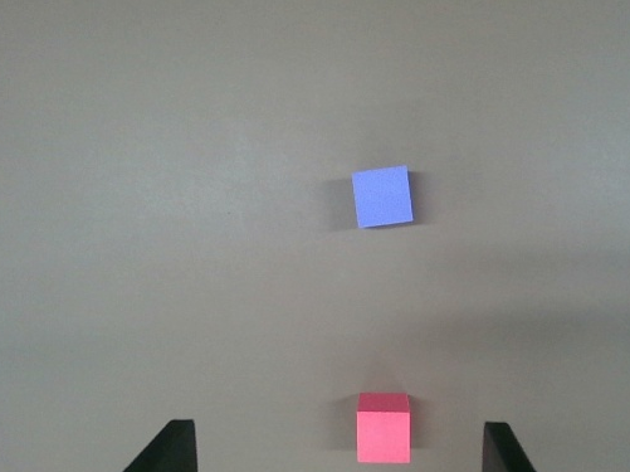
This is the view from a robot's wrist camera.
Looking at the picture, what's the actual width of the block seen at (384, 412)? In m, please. 0.059 meters
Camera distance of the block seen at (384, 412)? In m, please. 0.557 meters
